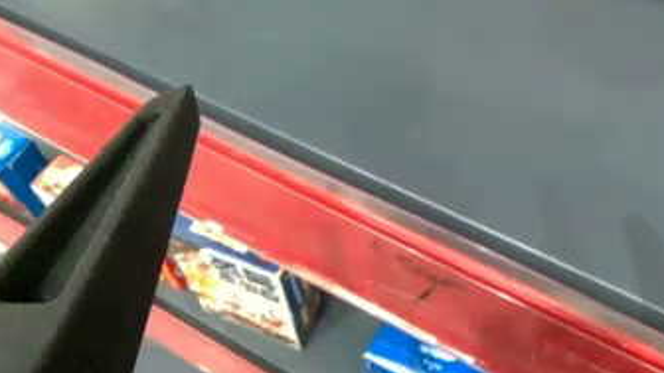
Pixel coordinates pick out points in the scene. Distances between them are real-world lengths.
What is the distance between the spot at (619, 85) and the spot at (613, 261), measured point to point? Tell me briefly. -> It comes to 77 millimeters.
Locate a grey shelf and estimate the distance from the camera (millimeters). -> (566, 10), 262 millimeters
